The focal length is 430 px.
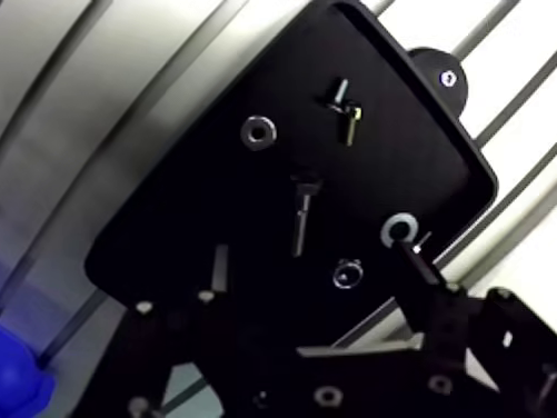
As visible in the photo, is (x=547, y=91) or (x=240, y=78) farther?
(x=547, y=91)

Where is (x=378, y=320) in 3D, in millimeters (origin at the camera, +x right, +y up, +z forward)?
(70, -76, 282)

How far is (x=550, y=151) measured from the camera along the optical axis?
243 millimetres

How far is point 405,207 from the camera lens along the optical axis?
9.31 inches

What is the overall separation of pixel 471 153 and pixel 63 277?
0.249 m

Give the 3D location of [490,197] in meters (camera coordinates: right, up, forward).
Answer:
(0.123, 0.007, 0.225)

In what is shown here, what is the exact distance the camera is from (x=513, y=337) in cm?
11.5

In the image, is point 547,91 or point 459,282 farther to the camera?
point 459,282

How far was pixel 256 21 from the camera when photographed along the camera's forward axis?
189 millimetres

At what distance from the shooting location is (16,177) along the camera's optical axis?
204mm

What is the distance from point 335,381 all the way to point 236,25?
162mm

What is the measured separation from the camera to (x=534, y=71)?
0.213 metres

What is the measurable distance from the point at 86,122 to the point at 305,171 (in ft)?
0.380

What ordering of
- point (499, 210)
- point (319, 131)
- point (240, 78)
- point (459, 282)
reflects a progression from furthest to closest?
point (459, 282), point (499, 210), point (319, 131), point (240, 78)

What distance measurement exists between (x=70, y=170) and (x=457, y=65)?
211 millimetres

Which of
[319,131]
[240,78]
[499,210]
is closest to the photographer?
[240,78]

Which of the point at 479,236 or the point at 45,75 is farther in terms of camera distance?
the point at 479,236

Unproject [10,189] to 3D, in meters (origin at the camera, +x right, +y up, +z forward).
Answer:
(-0.151, 0.012, 0.207)

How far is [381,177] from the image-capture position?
0.745ft

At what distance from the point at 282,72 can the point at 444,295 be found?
12.6cm

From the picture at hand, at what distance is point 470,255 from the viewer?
267 mm

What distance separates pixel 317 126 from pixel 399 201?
0.066m

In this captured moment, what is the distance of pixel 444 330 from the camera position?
10.6cm
